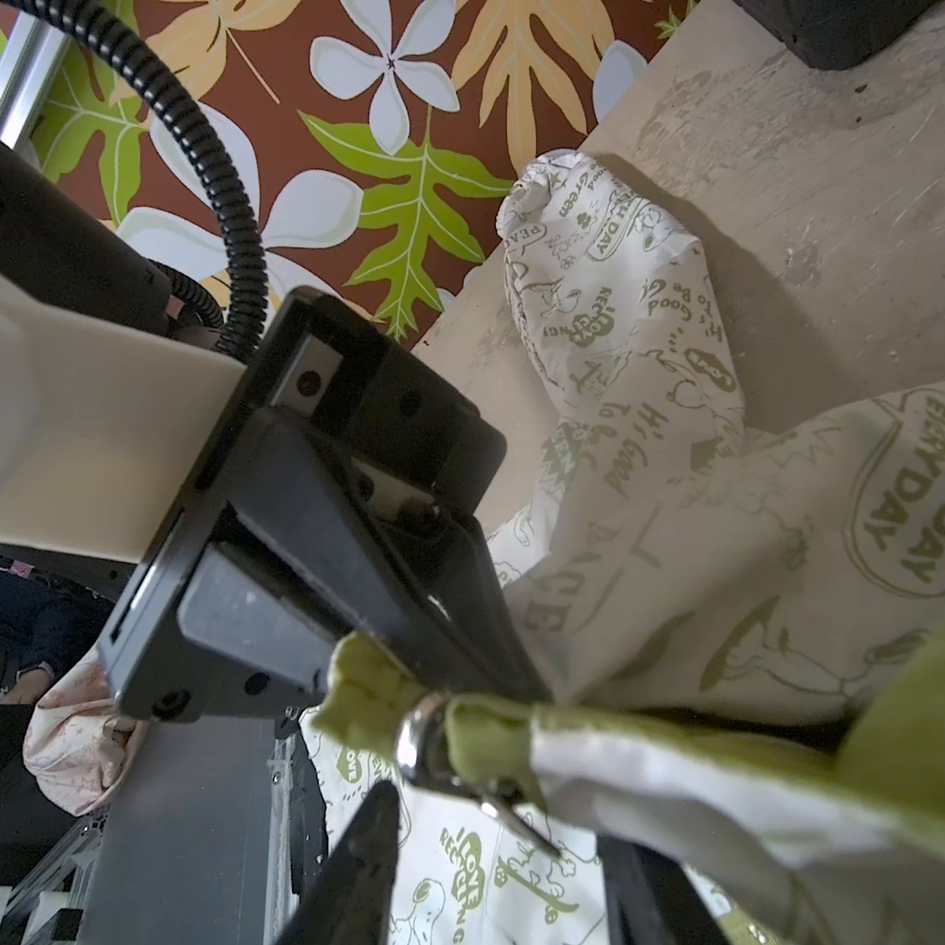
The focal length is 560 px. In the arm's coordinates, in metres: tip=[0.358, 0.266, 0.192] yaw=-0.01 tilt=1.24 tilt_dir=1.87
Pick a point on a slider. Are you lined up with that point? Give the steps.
Slider: at (423, 741)
Spot straight below the gripper: (495, 809)
Error right in the image: about 0.008 m, after correcting for the viewing angle (in raw pixels, the point is left of the landing spot)
Error up in the image: about 0.003 m
Image right, in the arm's axes = (cos(yaw), sin(yaw)) = (cos(-0.01), sin(-0.01)) = (1.000, -0.010)
Image up, in the arm's axes = (-sin(yaw), cos(yaw)) = (0.010, 1.000)
Move = error right * image right + error up * image up = 0.008 * (1.000, -0.010) + 0.003 * (0.010, 1.000) = (0.008, 0.003) m
Target = tip + move = (0.358, 0.266) + (0.008, 0.003) = (0.366, 0.269) m
Length of the move = sqrt(0.008^2 + 0.003^2) = 0.009 m
Lined up (within 0.02 m)? 0.009 < 0.02, so yes
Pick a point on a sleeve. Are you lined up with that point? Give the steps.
Sleeve: at (613, 283)
Spot straight below the gripper: (495, 809)
Error right in the image: about -0.022 m, after correcting for the viewing angle (in raw pixels, the point is right of the landing spot)
Error up in the image: about 0.349 m
Image right, in the arm's axes = (cos(yaw), sin(yaw)) = (cos(-0.01), sin(-0.01)) = (1.000, -0.010)
Image up, in the arm's axes = (-sin(yaw), cos(yaw)) = (0.010, 1.000)
Move = error right * image right + error up * image up = -0.022 * (1.000, -0.010) + 0.349 * (0.010, 1.000) = (-0.019, 0.349) m
Target = tip + move = (0.358, 0.266) + (-0.019, 0.349) = (0.339, 0.615) m
Length of the move = sqrt((-0.019)^2 + 0.349^2) = 0.350 m
Lined up (within 0.02 m)? 0.350 >= 0.02, so no
